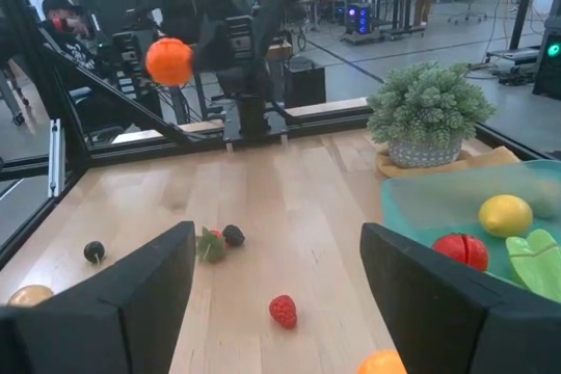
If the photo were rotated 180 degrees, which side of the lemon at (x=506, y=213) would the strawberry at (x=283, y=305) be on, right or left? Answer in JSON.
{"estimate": "right"}
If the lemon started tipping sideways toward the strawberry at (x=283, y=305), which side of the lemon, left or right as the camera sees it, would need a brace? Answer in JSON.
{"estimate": "left"}
